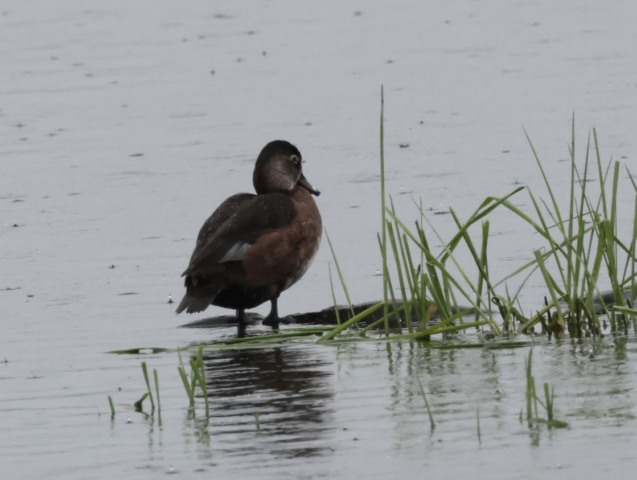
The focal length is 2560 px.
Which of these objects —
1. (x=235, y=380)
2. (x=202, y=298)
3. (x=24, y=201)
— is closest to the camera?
(x=235, y=380)

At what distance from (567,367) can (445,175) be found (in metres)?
9.57

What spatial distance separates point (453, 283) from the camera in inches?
428

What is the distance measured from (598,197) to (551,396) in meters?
9.23

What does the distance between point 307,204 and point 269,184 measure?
422 millimetres

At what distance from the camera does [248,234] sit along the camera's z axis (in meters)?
13.6

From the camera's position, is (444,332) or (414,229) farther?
(414,229)

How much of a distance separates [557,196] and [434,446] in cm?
951

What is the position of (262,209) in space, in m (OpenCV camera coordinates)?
(-0.30, -0.16, 13.84)

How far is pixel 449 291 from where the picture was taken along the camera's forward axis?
11719 millimetres

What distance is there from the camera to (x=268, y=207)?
13937 mm

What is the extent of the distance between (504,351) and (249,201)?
13.7 ft

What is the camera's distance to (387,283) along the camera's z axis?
12383 millimetres

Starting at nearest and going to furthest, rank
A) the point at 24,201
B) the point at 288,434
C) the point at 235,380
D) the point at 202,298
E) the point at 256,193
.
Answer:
the point at 288,434 → the point at 235,380 → the point at 202,298 → the point at 256,193 → the point at 24,201

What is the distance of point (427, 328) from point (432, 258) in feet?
1.05

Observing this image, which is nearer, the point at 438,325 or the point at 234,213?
the point at 438,325

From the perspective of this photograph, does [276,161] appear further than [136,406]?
Yes

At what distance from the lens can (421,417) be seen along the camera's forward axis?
8.44 m

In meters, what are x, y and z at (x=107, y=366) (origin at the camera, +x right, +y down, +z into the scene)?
(-0.91, 0.55, 11.12)

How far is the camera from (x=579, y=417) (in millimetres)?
8056

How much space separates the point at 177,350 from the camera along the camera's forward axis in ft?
35.2

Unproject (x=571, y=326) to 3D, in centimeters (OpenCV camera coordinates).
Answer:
(106, 36, 1070)

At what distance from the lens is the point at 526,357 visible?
32.5ft
